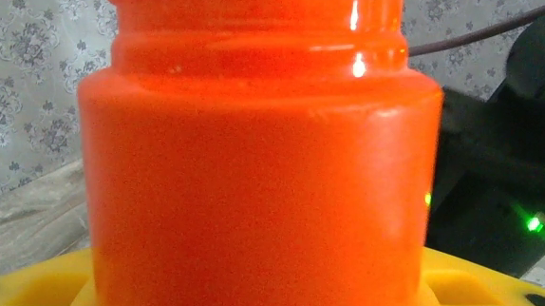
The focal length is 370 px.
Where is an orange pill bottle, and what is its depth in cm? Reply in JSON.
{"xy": [259, 173], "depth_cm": 4.6}
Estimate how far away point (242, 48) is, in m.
0.048
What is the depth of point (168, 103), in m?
0.047
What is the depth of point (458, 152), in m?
0.156
